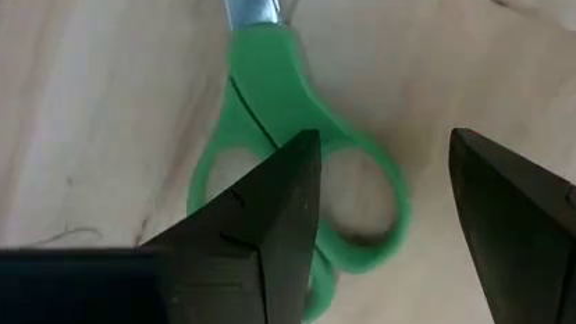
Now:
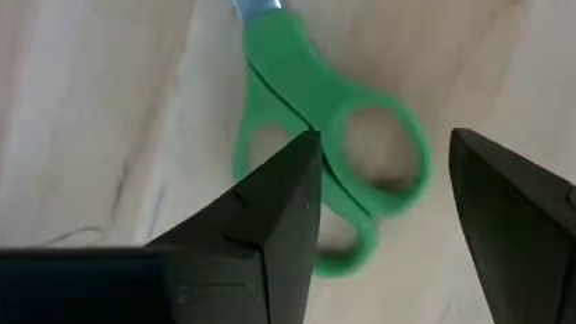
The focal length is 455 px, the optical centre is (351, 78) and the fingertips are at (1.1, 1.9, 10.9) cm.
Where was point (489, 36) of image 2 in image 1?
[557, 102]
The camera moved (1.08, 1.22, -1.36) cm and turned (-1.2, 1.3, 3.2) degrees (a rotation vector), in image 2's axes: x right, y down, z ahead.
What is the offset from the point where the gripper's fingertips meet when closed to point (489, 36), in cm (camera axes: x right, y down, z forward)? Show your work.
Match in image 1: (557, 102)
Lens distortion: small
With the camera's turn undone = (557, 102) rotated by (1.2, -1.3, -3.2) degrees = (545, 81)
Parallax in x = 545 - 489 = 56 px
Pixels from centre = 545 - 351 = 194 px
Depth = (focal length * move right - pixels from centre * move ahead) / parallax = (455 * 1.08 - 194 * (-1.36)) / 56 = (491.4 - (-263.84)) / 56 = 755.24 / 56 = 13.5 cm
Right of the camera = (x - centre x) * depth / focal length = (489 - 351) * 13.5 / 455 = 4.1 cm
Down from the camera = (y - centre y) * depth / focal length = (36 - 78) * 13.5 / 455 = -1.2 cm
From the fingertips = (right, down, depth) - fingertips = (4.1, -1.2, 13.5) - (1.1, 1.9, 10.9) = (3.0, -3.1, 2.6) cm
Between the fingers? no
